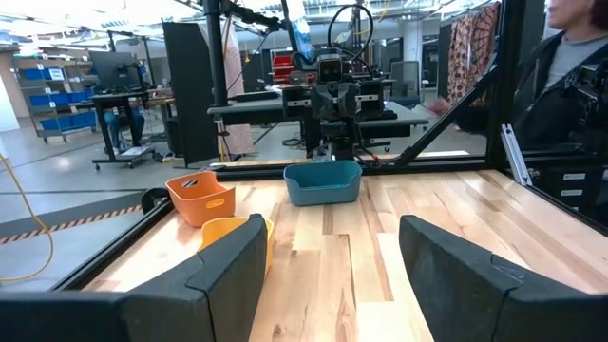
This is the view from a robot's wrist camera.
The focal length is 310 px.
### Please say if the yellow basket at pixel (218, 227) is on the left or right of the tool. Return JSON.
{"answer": "left"}

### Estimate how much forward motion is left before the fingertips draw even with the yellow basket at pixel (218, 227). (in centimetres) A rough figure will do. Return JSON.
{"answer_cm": 29}

